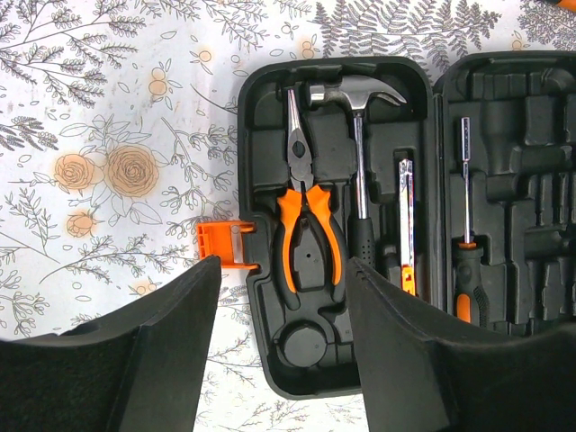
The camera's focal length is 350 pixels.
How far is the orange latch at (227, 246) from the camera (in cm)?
26.8
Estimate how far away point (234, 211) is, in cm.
27.6
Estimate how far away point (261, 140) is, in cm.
24.6
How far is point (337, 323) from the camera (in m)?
0.279
